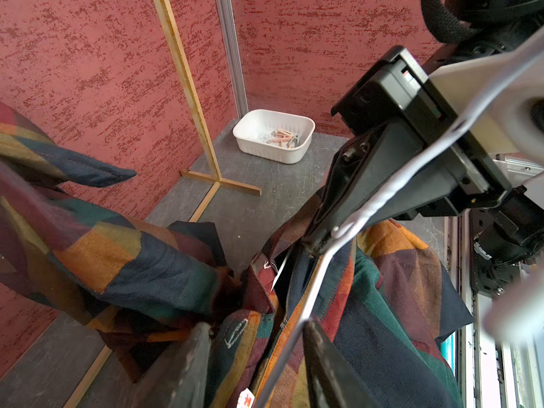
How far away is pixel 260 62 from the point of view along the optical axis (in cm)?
76.2

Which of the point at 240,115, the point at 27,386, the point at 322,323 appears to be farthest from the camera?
the point at 240,115

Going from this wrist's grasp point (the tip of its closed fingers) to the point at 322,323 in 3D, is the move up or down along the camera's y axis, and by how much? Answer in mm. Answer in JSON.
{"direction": "down", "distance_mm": 38}

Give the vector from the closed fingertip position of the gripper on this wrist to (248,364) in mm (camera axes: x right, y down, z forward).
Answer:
(-8, 42, 44)

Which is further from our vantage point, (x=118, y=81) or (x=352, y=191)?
(x=118, y=81)

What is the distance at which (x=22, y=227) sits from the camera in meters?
0.118

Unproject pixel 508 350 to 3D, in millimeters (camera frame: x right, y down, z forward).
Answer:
(374, 217, 393)

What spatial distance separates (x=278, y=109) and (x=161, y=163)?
1.525ft

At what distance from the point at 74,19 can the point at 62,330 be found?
21.99 inches

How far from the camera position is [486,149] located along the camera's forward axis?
0.131 m

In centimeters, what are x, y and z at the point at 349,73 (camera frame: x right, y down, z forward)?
(22.1, -35.3, 67.7)

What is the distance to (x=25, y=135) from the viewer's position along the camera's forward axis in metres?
0.128

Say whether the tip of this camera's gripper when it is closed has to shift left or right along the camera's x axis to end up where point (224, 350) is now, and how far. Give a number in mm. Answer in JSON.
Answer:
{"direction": "left", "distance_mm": 23}

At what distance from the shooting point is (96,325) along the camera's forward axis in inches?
9.25

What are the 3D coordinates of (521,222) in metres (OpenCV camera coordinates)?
(0.389, 0.027, 0.387)

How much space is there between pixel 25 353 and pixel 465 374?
2.607 ft

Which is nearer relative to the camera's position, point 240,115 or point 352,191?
point 352,191

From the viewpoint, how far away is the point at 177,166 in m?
0.689

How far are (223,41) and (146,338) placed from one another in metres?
0.795

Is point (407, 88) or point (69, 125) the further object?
point (69, 125)

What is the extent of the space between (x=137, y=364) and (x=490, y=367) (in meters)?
0.584

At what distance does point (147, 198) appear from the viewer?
618mm

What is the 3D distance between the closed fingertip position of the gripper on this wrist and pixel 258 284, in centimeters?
7.1

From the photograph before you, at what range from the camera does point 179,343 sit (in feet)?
1.382

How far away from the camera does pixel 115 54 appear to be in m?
0.446

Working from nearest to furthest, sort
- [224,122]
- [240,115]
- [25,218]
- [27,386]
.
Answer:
[25,218] < [27,386] < [224,122] < [240,115]

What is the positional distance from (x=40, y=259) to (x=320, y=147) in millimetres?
708
